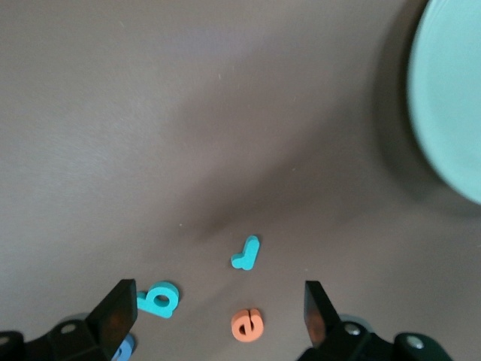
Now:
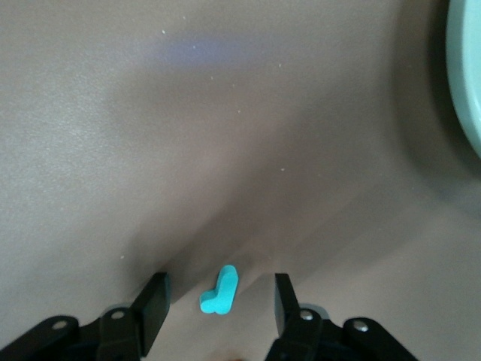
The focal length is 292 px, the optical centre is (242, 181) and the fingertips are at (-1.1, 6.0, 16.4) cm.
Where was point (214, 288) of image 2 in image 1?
[242, 251]
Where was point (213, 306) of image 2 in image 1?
[241, 264]
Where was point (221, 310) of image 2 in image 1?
[246, 266]
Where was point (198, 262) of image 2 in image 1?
[231, 232]
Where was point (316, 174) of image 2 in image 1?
[318, 174]
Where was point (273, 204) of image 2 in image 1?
[286, 193]
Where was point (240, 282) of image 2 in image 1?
[260, 247]
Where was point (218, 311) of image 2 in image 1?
[244, 267]
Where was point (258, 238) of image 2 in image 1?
[274, 217]
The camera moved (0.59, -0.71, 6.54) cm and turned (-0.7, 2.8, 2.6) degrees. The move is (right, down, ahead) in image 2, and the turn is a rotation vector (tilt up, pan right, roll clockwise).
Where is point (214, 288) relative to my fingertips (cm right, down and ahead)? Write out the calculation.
In image 1: (242, 251)
Lens distortion: small
Corrected for the turn = (242, 251) rotated by (0.7, -2.8, -2.6) degrees = (231, 248)
Disparity in y = 248 − 288 = -40 px
Pixels from centre = 248 − 181 = 67 px
Depth = (focal length × move down − pixels from centre × move ahead) ÷ disparity = (292 × (-0.71) − 67 × 6.54) ÷ (-40) = (-207.32 − 438.18) ÷ (-40) = -645.5 ÷ (-40) = 16.1 cm
Right of the camera = (x − centre x) × depth ÷ focal length = (214 − 242) × 16.1 ÷ 292 = -1.5 cm
Down from the camera = (y − centre y) × depth ÷ focal length = (288 − 181) × 16.1 ÷ 292 = 5.9 cm
Offset = (right, down, depth) − fingertips = (-1.5, 5.9, 16.1) − (-1.1, 6.0, 16.4) = (-0.4, -0.1, -0.3) cm
If I closed now, would that point be between the fingertips? yes
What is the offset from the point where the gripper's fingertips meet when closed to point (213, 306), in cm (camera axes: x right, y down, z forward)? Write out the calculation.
In image 1: (241, 264)
Lens distortion: small
Corrected for the turn = (241, 264) rotated by (0.7, -2.8, -2.6) degrees = (230, 261)
Disparity in y = 261 − 306 = -45 px
Pixels from centre = 261 − 181 = 80 px
Depth = (focal length × move down − pixels from centre × move ahead) ÷ disparity = (292 × (-0.71) − 80 × 6.54) ÷ (-45) = (-207.32 − 523.2) ÷ (-45) = -730.52 ÷ (-45) = 16.2 cm
Right of the camera = (x − centre x) × depth ÷ focal length = (213 − 242) × 16.2 ÷ 292 = -1.6 cm
Down from the camera = (y − centre y) × depth ÷ focal length = (306 − 181) × 16.2 ÷ 292 = 6.9 cm
Offset = (right, down, depth) − fingertips = (-1.6, 6.9, 16.2) − (-1.1, 6.0, 16.4) = (-0.5, 0.9, -0.2) cm
If I closed now, would that point be between the fingertips? yes
